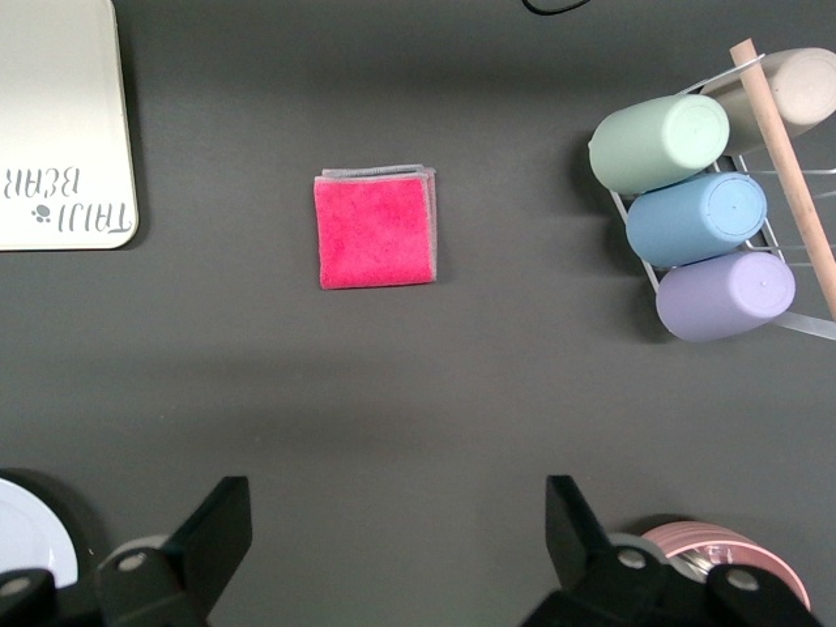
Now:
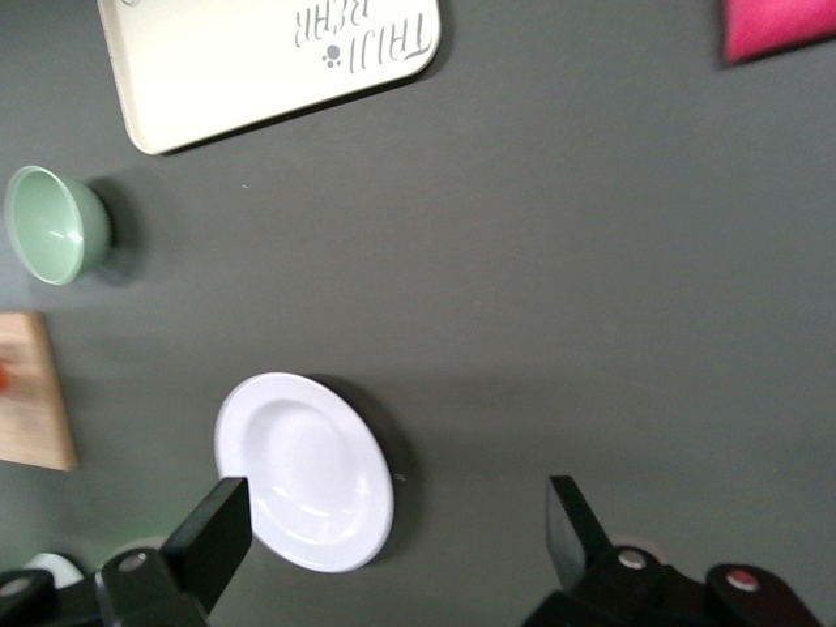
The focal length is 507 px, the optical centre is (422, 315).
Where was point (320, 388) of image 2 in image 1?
[10, 485]
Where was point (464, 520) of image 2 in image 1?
hidden
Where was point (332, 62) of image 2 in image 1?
[41, 218]
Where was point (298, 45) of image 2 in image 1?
[8, 196]
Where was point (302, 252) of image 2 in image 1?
[3, 364]
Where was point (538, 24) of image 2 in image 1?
[210, 234]
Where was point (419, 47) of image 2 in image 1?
[121, 227]
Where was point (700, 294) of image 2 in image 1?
[307, 423]
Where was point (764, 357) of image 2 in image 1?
[342, 463]
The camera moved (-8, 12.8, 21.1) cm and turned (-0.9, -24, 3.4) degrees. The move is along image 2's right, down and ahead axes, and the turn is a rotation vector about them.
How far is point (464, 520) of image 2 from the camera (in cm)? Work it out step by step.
In image 1: hidden, so can't triangulate
Depth ≈ 48.5 cm
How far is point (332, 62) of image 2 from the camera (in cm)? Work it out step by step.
In image 1: (41, 218)
Lens distortion: small
Without the rotation = (41, 218) rotated by (0.9, 24, -3.4) degrees = (301, 241)
Shift in y = 241 - 62 = 179 px
Pixels from centre = 241 - 315 = -74 px
Depth = (focal length * move down - pixels from centre * move ahead) / shift = (507 * 12.8 - (-74) * 21.1) / 179 = (6489.6 - (-1561.4)) / 179 = 8051 / 179 = 45.0 cm
